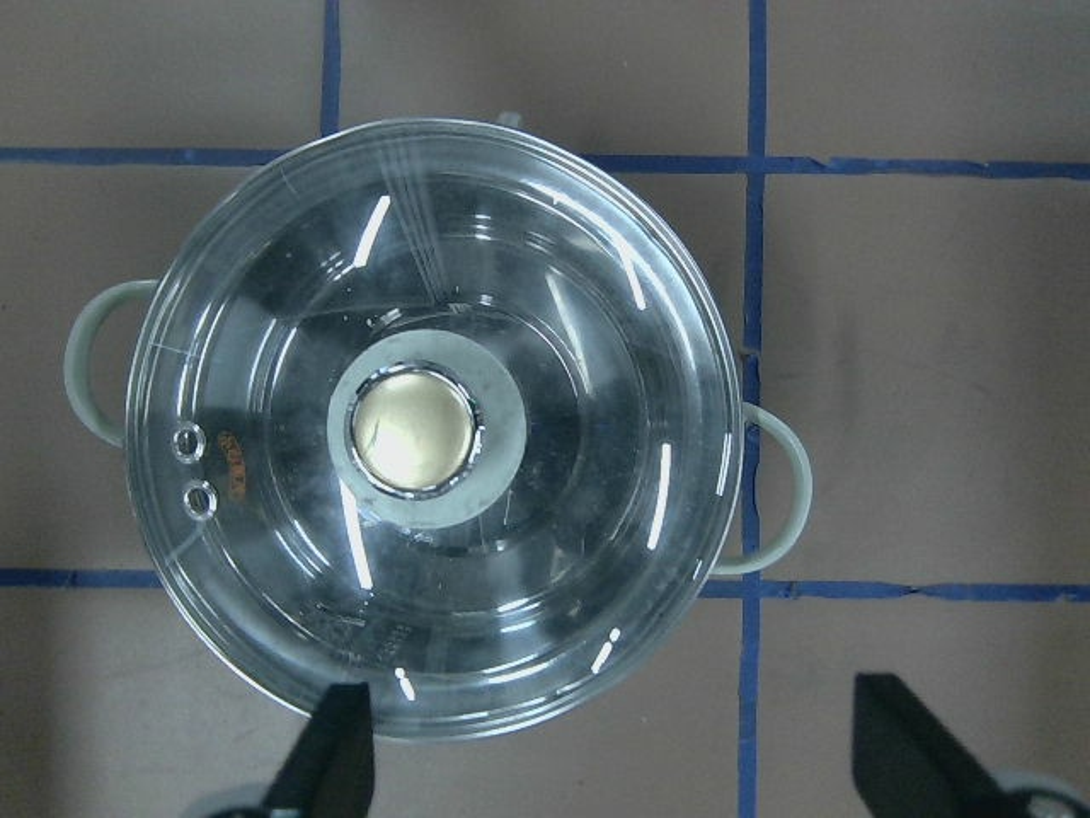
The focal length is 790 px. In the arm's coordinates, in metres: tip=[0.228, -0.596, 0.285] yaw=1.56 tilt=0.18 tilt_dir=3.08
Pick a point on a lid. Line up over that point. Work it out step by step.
Lid: at (433, 442)
Spot straight below the gripper: (572, 554)
Error right in the image: about -0.047 m
Error up in the image: about 0.057 m
Image right, in the arm's axes = (cos(yaw), sin(yaw)) = (cos(1.56), sin(1.56)) = (0.011, 1.000)
Image up, in the arm's axes = (-sin(yaw), cos(yaw)) = (-1.000, 0.011)
Move = error right * image right + error up * image up = -0.047 * (0.011, 1.000) + 0.057 * (-1.000, 0.011) = (-0.058, -0.046) m
Goal = tip + move = (0.228, -0.596) + (-0.058, -0.046) = (0.170, -0.642) m
Length of the move = sqrt((-0.058)^2 + (-0.046)^2) = 0.074 m
Lined up before the move (within 0.02 m)? 0.074 >= 0.02, so no
